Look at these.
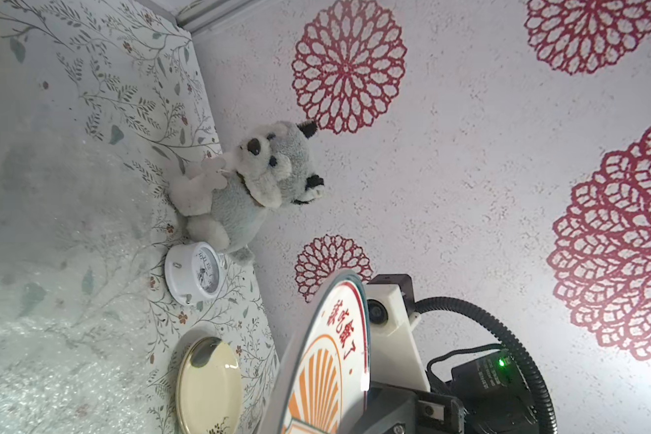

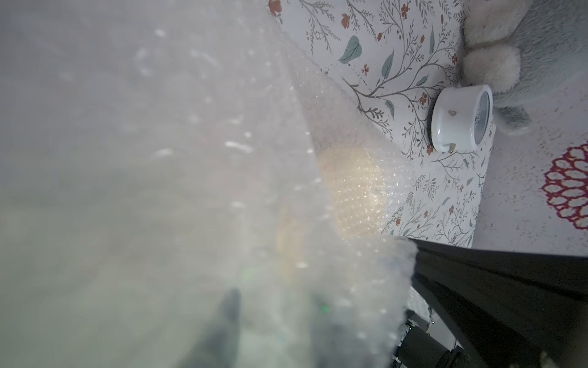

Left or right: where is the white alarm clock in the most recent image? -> right
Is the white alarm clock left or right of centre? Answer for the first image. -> left
